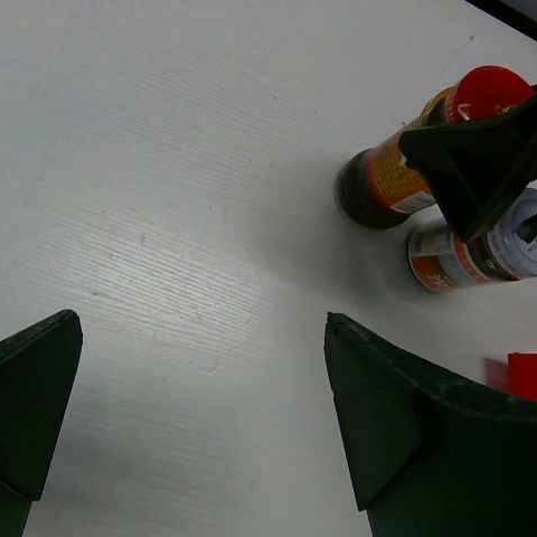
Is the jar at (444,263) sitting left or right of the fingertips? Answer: right
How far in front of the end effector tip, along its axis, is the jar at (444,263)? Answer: 13.6 cm
